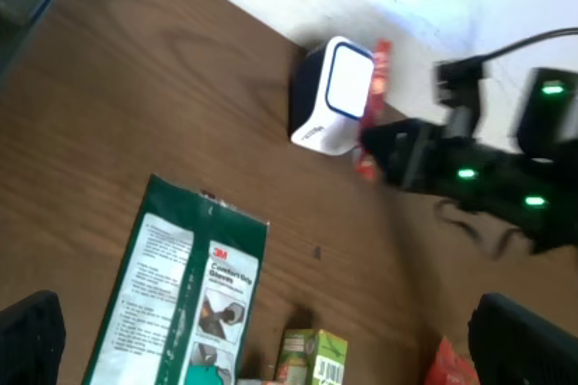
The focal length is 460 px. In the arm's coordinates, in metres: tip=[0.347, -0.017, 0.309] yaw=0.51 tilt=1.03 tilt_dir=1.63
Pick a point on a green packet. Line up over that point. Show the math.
Green packet: at (178, 314)
Going straight down, the gripper lands at: (3, 346)
Error right in the image: about 0.131 m
Error up in the image: about 0.030 m
Image right, in the arm's axes = (cos(yaw), sin(yaw)) = (cos(0.51), sin(0.51)) = (0.873, 0.488)
Image up, in the arm's axes = (-sin(yaw), cos(yaw)) = (-0.488, 0.873)
Move = error right * image right + error up * image up = 0.131 * (0.873, 0.488) + 0.030 * (-0.488, 0.873) = (0.100, 0.090) m
Goal = tip + move = (0.347, -0.017) + (0.100, 0.090) = (0.447, 0.073) m
Length of the move = sqrt(0.100^2 + 0.090^2) = 0.135 m
Lined up before moving (within 0.02 m)? 0.135 >= 0.02, so no
